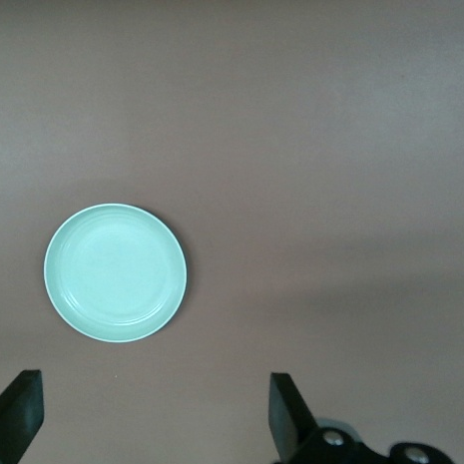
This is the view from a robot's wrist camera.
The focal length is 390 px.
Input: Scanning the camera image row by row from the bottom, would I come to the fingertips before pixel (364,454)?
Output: No.
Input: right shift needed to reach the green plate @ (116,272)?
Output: No.
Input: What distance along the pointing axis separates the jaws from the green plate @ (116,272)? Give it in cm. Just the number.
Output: 39.3
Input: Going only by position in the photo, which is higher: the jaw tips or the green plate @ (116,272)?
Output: The green plate @ (116,272).
